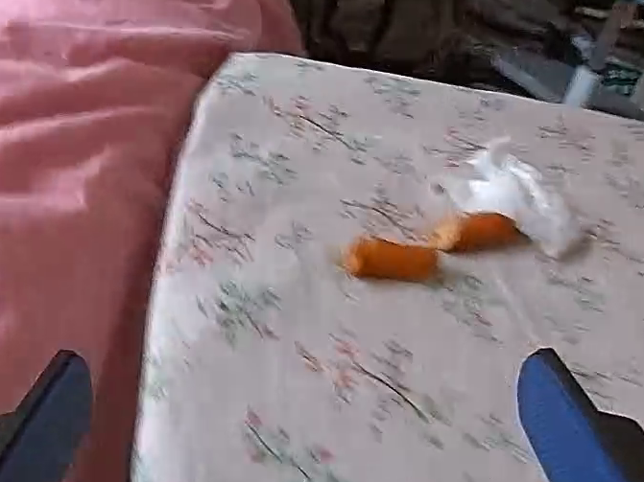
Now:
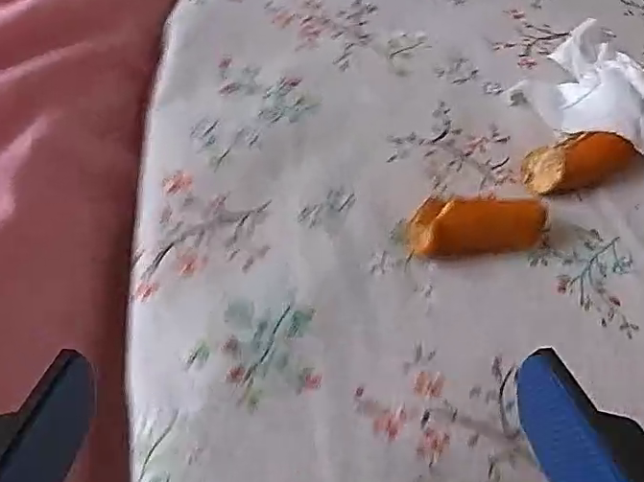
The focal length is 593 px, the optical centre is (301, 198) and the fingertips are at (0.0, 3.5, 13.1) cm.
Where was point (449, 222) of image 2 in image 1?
[372, 256]
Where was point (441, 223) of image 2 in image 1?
[367, 256]
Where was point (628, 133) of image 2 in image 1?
[512, 216]
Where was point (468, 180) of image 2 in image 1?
[391, 234]
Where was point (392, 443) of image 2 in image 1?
[318, 378]
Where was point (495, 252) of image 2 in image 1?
[403, 280]
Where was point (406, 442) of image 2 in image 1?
[327, 379]
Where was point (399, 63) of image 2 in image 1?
[357, 154]
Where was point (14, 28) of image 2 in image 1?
[92, 85]
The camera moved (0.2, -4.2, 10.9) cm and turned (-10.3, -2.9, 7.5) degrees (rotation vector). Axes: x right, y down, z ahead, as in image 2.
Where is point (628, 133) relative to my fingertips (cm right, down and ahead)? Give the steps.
Match in image 1: (512, 216)
Lens distortion: too large to triangulate
Estimated depth ~ 22.7 cm
Right of the camera ~ 14.1 cm
Down from the camera ~ -2.8 cm
Offset = (right, down, depth) - fingertips = (14.1, -2.8, 22.7) - (0.0, 3.5, 13.1) = (14.1, -6.3, 9.6) cm
Between the fingers? no
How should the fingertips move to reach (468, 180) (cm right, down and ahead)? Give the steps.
Match in image 1: (391, 234)
Lens distortion: small
Corrected for the turn = (391, 234) rotated by (10.3, 2.9, -7.5) degrees = (420, 113)
Shift in y = 113 - 180 = -67 px
Pixels from centre = 113 - 198 = -85 px
Depth = (focal length * move down - pixels from centre * move ahead) / shift = (593 * (-4.2) - (-85) * 10.9) / (-67) = (-2490.6 - (-926.5)) / (-67) = -1564.1 / (-67) = 23.3 cm
Right of the camera ~ 6.8 cm
Down from the camera ~ -0.7 cm
Offset = (right, down, depth) - fingertips = (6.8, -0.7, 23.3) - (0.0, 3.5, 13.1) = (6.8, -4.2, 10.2) cm
Between the fingers? no
